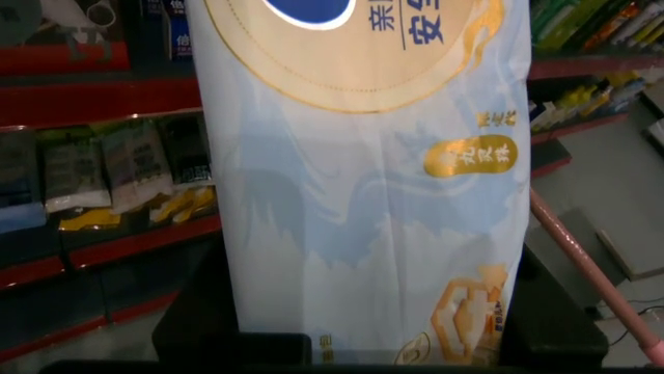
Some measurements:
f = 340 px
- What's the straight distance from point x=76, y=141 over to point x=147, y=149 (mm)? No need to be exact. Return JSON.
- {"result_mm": 139}
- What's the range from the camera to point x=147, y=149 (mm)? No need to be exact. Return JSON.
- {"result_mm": 643}
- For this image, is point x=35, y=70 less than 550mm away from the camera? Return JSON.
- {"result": true}
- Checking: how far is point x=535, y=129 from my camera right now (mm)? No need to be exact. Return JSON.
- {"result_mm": 1239}
